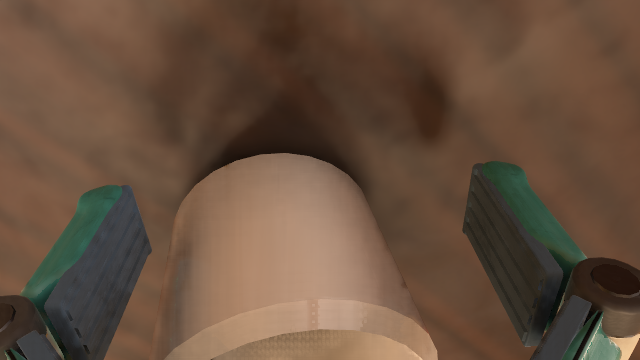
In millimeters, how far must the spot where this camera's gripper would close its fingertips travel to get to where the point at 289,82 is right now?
41

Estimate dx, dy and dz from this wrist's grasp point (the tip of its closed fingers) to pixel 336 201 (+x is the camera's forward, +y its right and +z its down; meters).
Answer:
(0.004, 0.009, -0.001)

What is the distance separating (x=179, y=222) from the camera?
0.493ft

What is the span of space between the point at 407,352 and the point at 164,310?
0.07 metres

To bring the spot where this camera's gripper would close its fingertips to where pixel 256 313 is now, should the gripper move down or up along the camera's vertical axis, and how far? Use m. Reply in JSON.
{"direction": "down", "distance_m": 0.021}

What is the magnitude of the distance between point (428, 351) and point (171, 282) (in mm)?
72

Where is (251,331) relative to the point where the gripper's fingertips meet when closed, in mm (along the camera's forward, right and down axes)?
(-36, -11, 25)

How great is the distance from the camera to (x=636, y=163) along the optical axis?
0.17 meters

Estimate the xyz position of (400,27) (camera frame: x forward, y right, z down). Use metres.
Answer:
(0.139, 0.024, -0.046)

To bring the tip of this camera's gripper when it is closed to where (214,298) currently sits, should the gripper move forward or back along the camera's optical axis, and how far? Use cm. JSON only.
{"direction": "back", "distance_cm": 2.8}

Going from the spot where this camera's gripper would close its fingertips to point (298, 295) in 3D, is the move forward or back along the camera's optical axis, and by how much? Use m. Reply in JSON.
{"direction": "back", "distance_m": 0.033}

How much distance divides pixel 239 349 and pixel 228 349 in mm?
75

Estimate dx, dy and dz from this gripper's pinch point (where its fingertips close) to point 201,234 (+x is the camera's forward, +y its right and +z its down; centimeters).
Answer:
(-0.5, -3.0, 0.8)

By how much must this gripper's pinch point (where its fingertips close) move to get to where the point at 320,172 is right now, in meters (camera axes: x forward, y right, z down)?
(0.016, 0.005, -0.010)

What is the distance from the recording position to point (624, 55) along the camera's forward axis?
148 mm

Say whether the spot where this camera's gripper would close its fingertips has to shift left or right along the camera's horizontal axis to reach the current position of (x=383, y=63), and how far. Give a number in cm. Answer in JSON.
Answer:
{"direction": "right", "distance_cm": 2.4}

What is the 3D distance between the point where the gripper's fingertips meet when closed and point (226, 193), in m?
0.03

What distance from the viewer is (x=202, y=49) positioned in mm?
141

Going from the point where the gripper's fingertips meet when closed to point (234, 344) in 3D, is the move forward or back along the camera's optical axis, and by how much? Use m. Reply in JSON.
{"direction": "back", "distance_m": 0.036}

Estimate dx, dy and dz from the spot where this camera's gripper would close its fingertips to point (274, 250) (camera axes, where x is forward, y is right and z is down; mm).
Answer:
(-21, -7, 10)
